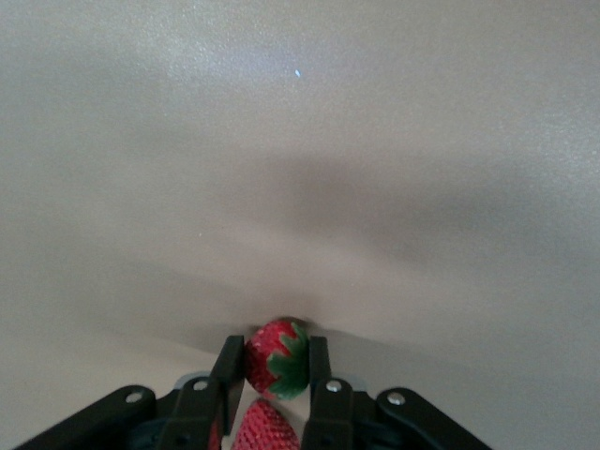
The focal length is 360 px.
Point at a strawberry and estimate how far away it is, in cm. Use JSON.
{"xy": [276, 355], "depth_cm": 14.2}
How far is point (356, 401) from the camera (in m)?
0.116
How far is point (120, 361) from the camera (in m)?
0.181
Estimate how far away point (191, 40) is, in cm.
13.7
